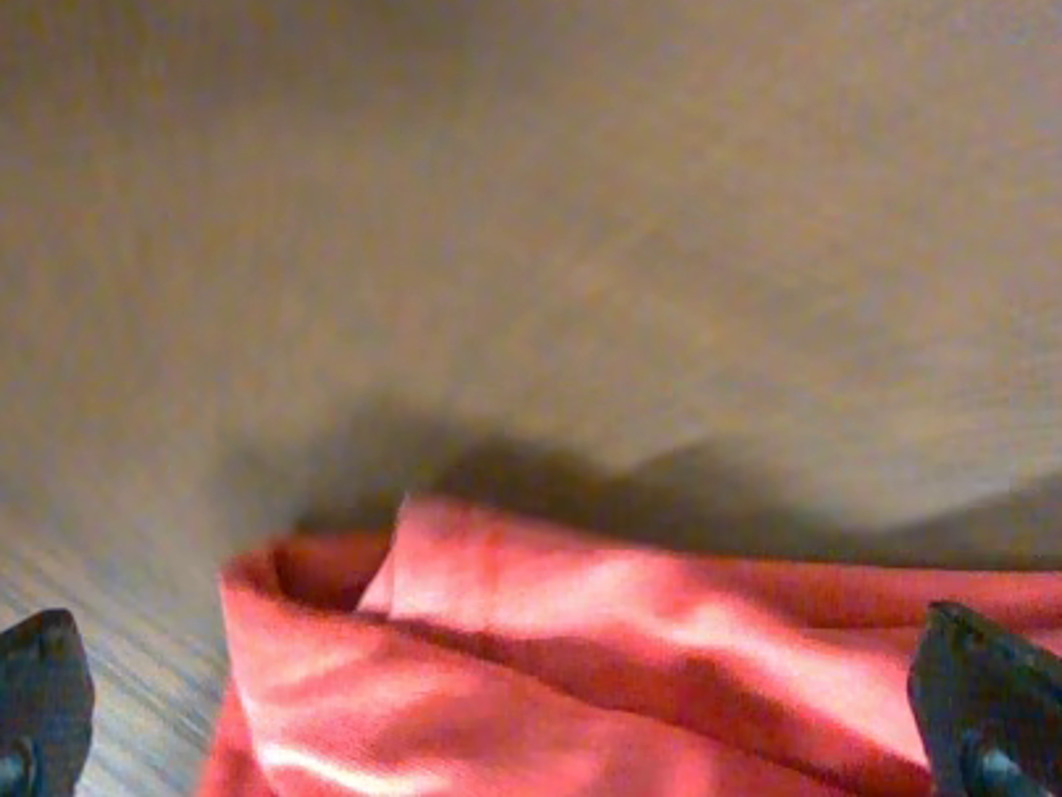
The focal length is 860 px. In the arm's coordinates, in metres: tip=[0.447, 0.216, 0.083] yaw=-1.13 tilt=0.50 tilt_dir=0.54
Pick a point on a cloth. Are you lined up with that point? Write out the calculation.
Cloth: at (500, 666)
Spot straight below the gripper: (522, 535)
Error right in the picture ≈ -0.004 m
Error up in the picture ≈ -0.026 m
Picture right, in the arm's axes = (cos(yaw), sin(yaw)) = (cos(-1.13), sin(-1.13)) = (0.427, -0.904)
Picture up, in the arm's axes = (-sin(yaw), cos(yaw)) = (0.904, 0.427)
Move = error right × picture right + error up × picture up = -0.004 × (0.427, -0.904) + (-0.026) × (0.904, 0.427) = (-0.025, -0.007) m
Target = tip + move = (0.447, 0.216) + (-0.025, -0.007) = (0.422, 0.209) m
Distance to move = √((-0.025)² + (-0.007)²) = 0.026 m
Lined up (within 0.02 m)? 0.026 ≥ 0.02, so no
